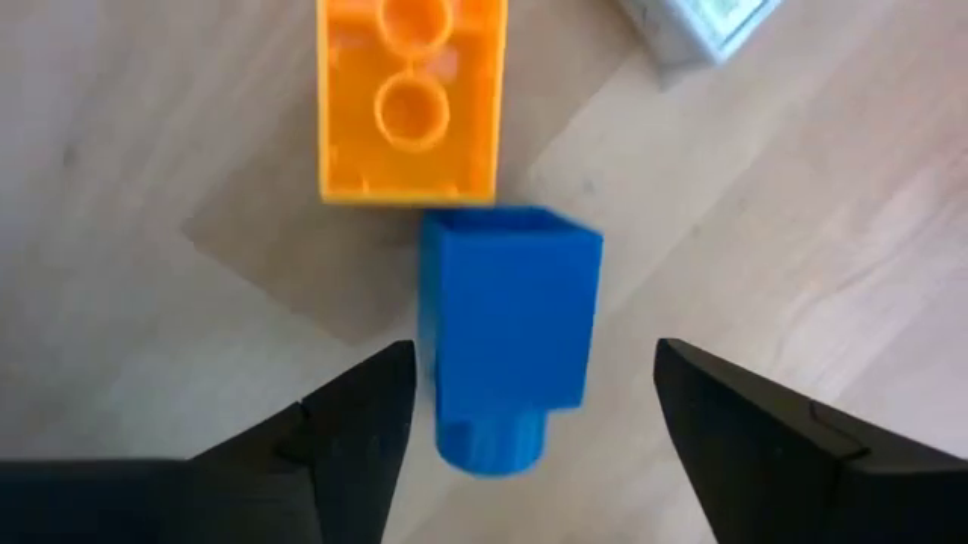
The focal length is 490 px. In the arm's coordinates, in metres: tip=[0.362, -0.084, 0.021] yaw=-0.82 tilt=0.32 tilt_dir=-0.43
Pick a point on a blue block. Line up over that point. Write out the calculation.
Blue block: pixel (507, 327)
Spot straight below the gripper: (533, 358)
Gap right in the picture ≈ -0.011 m
Gap up in the picture ≈ 0.012 m
Picture right, in the arm's axes = (cos(yaw), sin(yaw)) = (cos(-0.82), sin(-0.82)) = (0.682, -0.731)
Picture up, in the arm's axes = (-sin(yaw), cos(yaw)) = (0.731, 0.682)
Move = gap right × picture right + gap up × picture up = -0.011 × (0.682, -0.731) + 0.012 × (0.731, 0.682) = (0.001, 0.016) m
New position = tip + move = (0.362, -0.084) + (0.001, 0.016) = (0.363, -0.068) m
Distance to move = √(0.001² + 0.016²) = 0.016 m
Lined up already (within 0.02 m)? 0.016 < 0.02, so yes
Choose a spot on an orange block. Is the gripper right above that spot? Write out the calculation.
Orange block: pixel (409, 98)
Spot straight below the gripper: (533, 358)
Gap right in the picture ≈ -0.027 m
Gap up in the picture ≈ 0.053 m
Picture right, in the arm's axes = (cos(yaw), sin(yaw)) = (cos(-0.82), sin(-0.82)) = (0.682, -0.731)
Picture up, in the arm's axes = (-sin(yaw), cos(yaw)) = (0.731, 0.682)
Move = gap right × picture right + gap up × picture up = -0.027 × (0.682, -0.731) + 0.053 × (0.731, 0.682) = (0.020, 0.056) m
New position = tip + move = (0.362, -0.084) + (0.020, 0.056) = (0.382, -0.028) m
Distance to move = √(0.020² + 0.056²) = 0.059 m
Lined up (within 0.02 m)? 0.059 ≥ 0.02, so no
